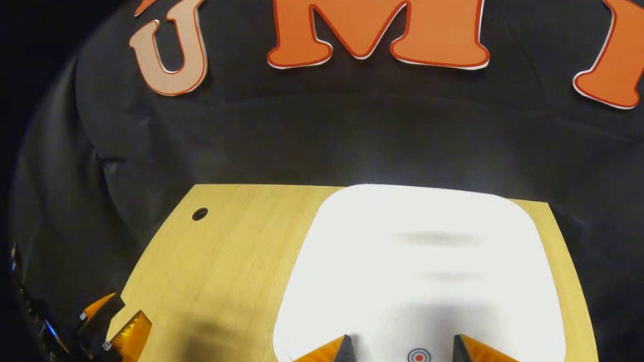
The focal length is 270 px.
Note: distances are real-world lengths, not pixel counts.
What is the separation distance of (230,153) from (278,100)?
250 mm

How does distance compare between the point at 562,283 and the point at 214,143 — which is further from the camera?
the point at 214,143

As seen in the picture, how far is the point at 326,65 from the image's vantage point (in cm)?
40.9

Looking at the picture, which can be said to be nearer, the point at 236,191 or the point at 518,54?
the point at 518,54

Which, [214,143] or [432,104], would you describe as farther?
[214,143]

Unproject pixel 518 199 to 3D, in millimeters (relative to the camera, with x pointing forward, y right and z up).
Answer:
(524, 475, -32)

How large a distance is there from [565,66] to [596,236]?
1.820 ft

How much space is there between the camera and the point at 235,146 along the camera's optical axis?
0.650 meters

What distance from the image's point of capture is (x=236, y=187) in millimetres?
799

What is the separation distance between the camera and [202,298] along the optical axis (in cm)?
48.6

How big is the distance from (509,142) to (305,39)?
16.50 inches

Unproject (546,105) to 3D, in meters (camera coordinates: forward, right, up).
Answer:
(0.318, 0.353, 0.173)

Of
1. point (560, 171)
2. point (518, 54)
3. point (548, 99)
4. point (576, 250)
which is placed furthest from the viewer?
point (576, 250)

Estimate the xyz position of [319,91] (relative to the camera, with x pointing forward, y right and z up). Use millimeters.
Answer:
(457, -14, 182)

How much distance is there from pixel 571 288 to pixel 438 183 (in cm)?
40.6

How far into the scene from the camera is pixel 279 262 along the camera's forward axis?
1.745 ft

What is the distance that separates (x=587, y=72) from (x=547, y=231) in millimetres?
445

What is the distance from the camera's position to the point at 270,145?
24.21 inches

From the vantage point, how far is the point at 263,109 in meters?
0.525

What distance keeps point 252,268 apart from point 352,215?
378 mm

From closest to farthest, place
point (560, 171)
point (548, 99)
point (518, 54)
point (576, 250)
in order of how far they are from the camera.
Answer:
point (518, 54)
point (548, 99)
point (560, 171)
point (576, 250)

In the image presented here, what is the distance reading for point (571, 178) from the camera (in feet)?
1.317

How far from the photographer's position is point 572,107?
29.2cm
